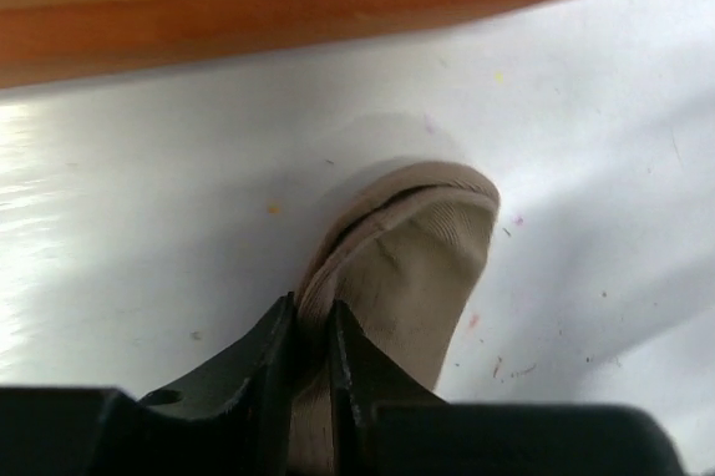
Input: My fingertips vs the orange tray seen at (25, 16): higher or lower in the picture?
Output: lower
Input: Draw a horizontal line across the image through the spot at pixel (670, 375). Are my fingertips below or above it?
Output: above
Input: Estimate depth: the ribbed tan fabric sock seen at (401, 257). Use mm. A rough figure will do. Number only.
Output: 162
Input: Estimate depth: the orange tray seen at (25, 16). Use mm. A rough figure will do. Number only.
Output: 70
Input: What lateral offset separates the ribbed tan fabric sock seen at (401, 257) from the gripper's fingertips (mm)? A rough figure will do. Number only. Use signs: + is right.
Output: 29
